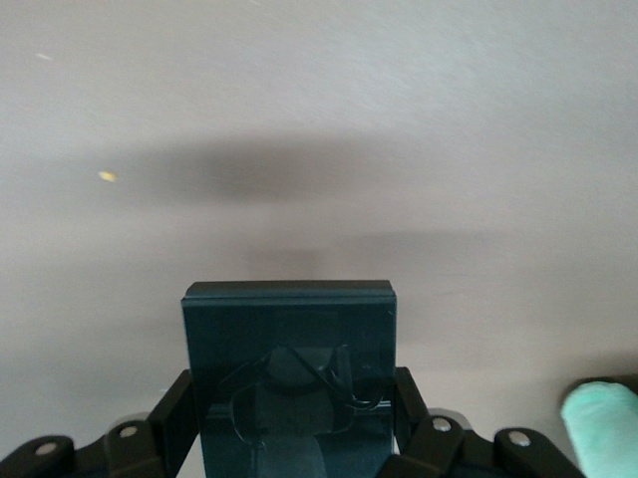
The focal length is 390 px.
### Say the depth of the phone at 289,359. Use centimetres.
12.9 cm.

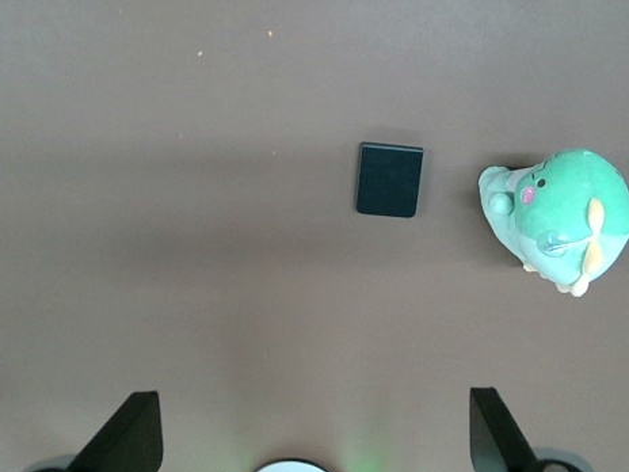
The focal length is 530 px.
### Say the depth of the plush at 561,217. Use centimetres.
43.9 cm.

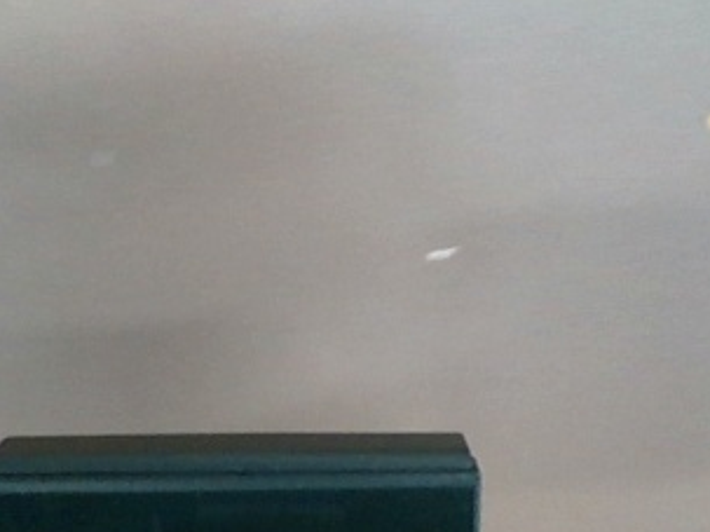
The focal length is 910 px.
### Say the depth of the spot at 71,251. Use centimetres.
25.5 cm.

